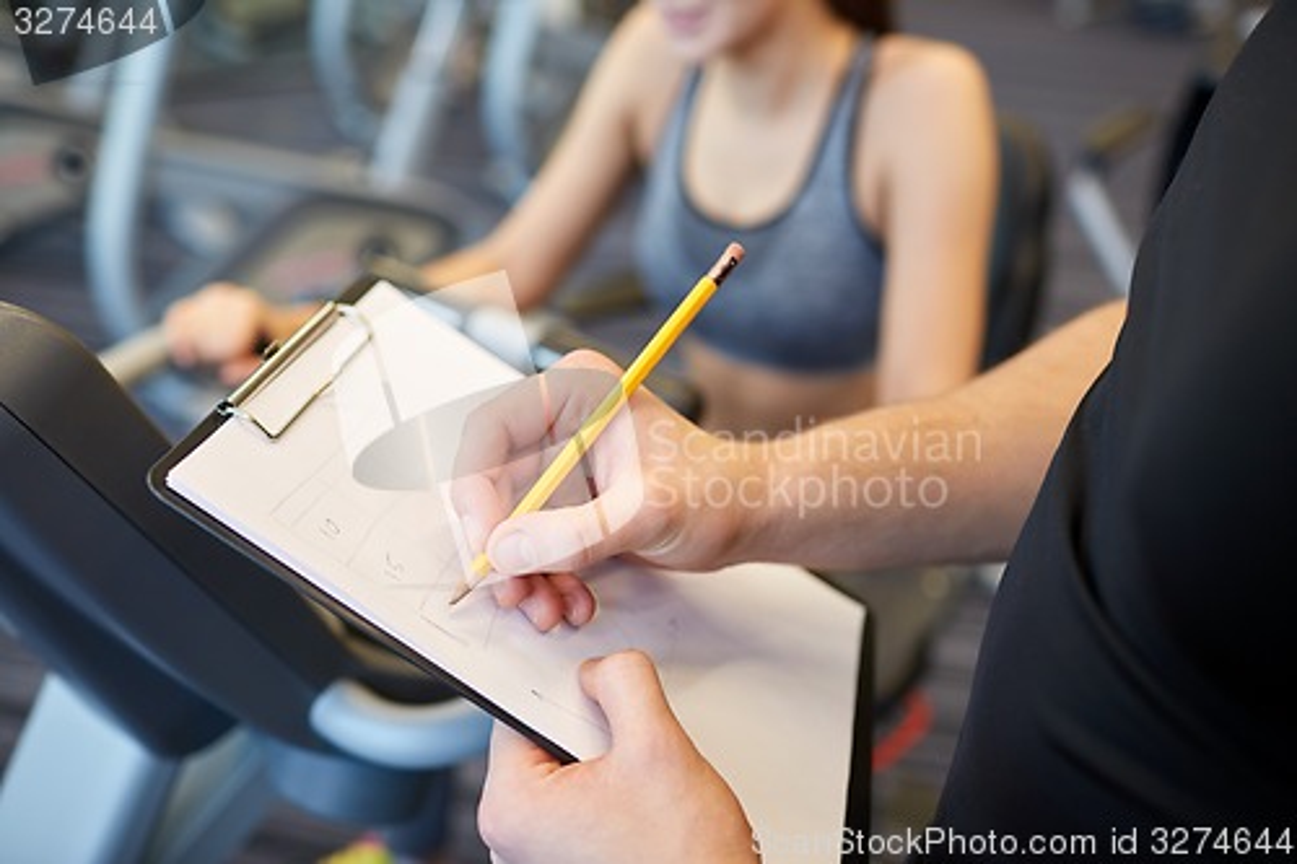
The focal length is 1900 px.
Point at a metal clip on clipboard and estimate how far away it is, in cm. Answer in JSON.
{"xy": [286, 359], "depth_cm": 74.8}
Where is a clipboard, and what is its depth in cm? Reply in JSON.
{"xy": [408, 564], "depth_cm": 72.9}
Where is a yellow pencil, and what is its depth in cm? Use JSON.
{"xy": [613, 403], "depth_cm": 76.7}
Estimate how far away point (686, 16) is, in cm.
112.8
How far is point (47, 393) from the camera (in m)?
0.702
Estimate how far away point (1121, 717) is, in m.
0.632
